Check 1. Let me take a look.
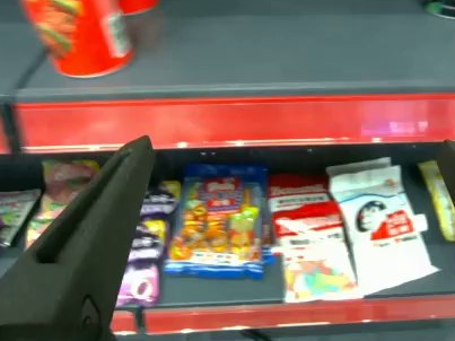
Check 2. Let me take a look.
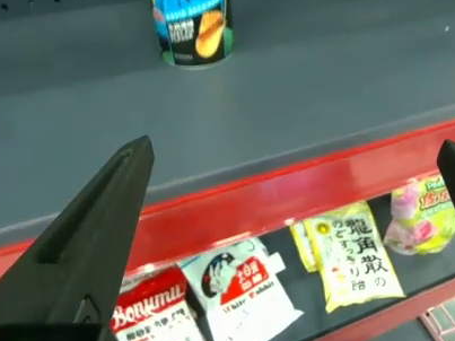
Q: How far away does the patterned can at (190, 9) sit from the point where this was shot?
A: ~285 millimetres.
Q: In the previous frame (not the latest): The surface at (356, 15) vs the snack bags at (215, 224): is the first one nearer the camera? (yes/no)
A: Yes.
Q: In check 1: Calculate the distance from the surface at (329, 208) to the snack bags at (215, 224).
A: ~209 millimetres.
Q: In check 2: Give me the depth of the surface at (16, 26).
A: ~408 millimetres.
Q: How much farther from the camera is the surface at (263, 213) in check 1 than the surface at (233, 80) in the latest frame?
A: 381 millimetres.
